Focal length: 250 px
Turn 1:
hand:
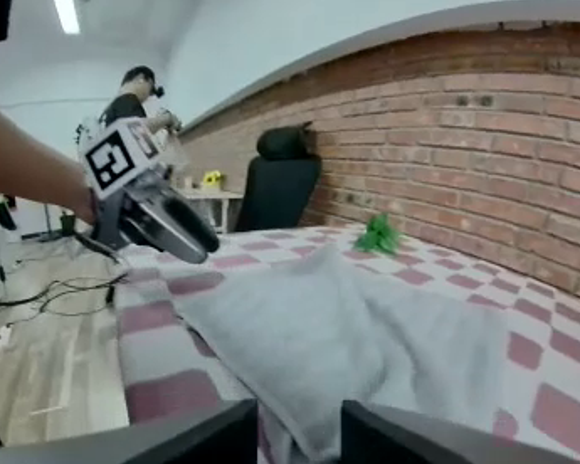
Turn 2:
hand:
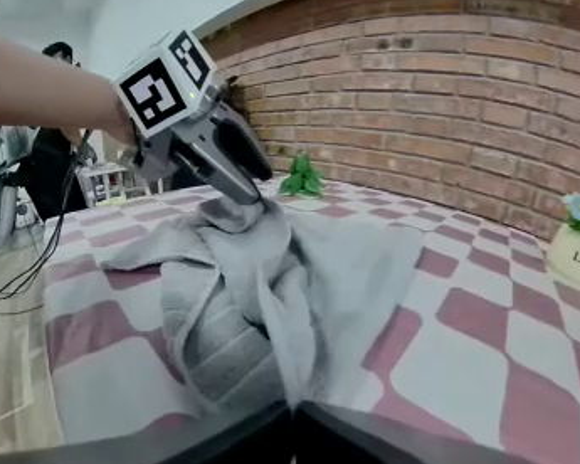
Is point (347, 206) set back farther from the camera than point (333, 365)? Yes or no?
yes
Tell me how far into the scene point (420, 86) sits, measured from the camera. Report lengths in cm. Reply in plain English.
Roughly 63.5 cm.
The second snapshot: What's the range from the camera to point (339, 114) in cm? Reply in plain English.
Point (339, 114) sits about 83.7 cm away.
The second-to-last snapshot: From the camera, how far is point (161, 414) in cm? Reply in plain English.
13.3 cm from the camera.
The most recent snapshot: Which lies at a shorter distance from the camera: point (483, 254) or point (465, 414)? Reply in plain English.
Point (465, 414) is in front.
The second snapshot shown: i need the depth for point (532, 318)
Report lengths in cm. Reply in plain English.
Roughly 18.5 cm from the viewpoint.
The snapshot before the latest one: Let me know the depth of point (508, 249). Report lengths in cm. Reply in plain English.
55.4 cm.
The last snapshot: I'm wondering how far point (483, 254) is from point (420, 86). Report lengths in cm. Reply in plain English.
Just about 53.7 cm.
